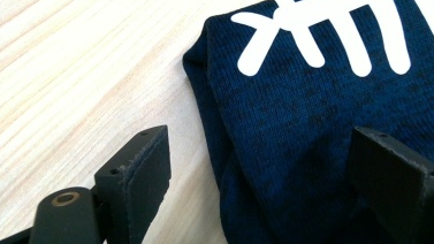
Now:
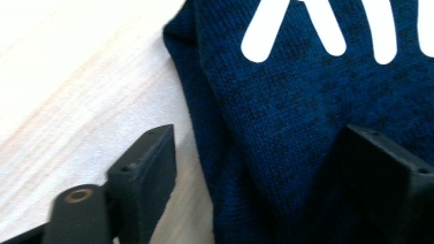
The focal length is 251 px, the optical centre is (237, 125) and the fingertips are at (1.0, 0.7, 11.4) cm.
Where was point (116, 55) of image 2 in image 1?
[144, 77]
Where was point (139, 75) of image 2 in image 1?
[162, 93]
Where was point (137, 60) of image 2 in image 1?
[161, 80]
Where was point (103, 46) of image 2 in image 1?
[133, 70]
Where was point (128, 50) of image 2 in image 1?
[154, 72]
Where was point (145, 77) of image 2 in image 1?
[167, 95]
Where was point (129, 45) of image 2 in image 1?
[155, 68]
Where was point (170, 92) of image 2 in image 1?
[187, 107]
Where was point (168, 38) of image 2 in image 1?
[187, 63]
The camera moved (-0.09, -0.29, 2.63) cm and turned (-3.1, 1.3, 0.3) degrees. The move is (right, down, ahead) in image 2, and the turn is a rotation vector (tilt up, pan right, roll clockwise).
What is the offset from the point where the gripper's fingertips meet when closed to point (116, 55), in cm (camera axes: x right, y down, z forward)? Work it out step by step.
Match in image 1: (144, 77)
Lens distortion: small
With the camera's turn undone = (144, 77) rotated by (3.1, -1.3, -0.3) degrees = (136, 63)
Shift in x = 136 - 116 = 20 px
Pixels from centre = 136 - 237 = -101 px
Depth = (focal length * move right - pixels from centre * move ahead) / shift = (251 * (-0.09) - (-101) * 2.63) / 20 = (-22.59 - (-265.63)) / 20 = 243.04 / 20 = 12.2 cm
Right of the camera = (x - centre x) * depth / focal length = (116 - 237) * 12.2 / 251 = -5.9 cm
Down from the camera = (y - centre y) * depth / focal length = (55 - 125) * 12.2 / 251 = -3.4 cm
From the fingertips = (right, down, depth) - fingertips = (-5.9, -3.4, 12.2) - (1.0, 0.7, 11.4) = (-6.9, -4.1, 0.8) cm
Between the fingers? no
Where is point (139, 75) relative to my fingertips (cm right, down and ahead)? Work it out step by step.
Match in image 1: (162, 93)
Lens distortion: small
With the camera's turn undone = (162, 93) rotated by (3.1, -1.3, -0.3) degrees = (155, 79)
Shift in x = 155 - 139 = 16 px
Pixels from centre = 155 - 237 = -82 px
Depth = (focal length * move right - pixels from centre * move ahead) / shift = (251 * (-0.09) - (-82) * 2.63) / 16 = (-22.59 - (-215.66)) / 16 = 193.07 / 16 = 12.1 cm
Right of the camera = (x - centre x) * depth / focal length = (139 - 237) * 12.1 / 251 = -4.7 cm
Down from the camera = (y - centre y) * depth / focal length = (75 - 125) * 12.1 / 251 = -2.4 cm
From the fingertips = (right, down, depth) - fingertips = (-4.7, -2.4, 12.1) - (1.0, 0.7, 11.4) = (-5.7, -3.1, 0.7) cm
Between the fingers? no
